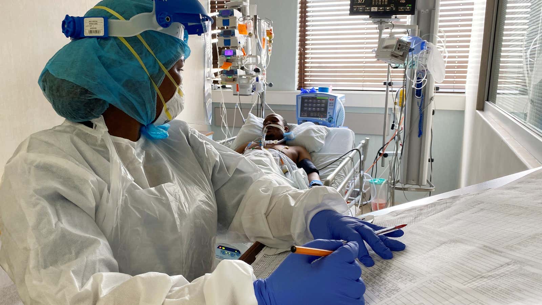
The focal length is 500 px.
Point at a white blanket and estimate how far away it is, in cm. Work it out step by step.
Location: (276, 166)
Opposite edges: (247, 149), (308, 183)
Size in the image = √((308 − 247)² + (183 − 149)²) = 70 px
Actual size ≈ 45.3 cm
Depth = focal length × actual size / size in the image = 500 × 45.3 / 70 = 323.6 cm
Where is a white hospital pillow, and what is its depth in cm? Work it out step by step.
Location: (309, 136)
Opposite edges: (286, 142), (327, 135)
Size in the image = √((327 − 286)² + (142 − 135)²) = 42 px
Actual size ≈ 33.2 cm
Depth = focal length × actual size / size in the image = 500 × 33.2 / 42 = 395.2 cm
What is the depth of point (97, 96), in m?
1.719
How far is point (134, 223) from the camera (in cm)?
166.7
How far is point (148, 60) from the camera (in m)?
1.790
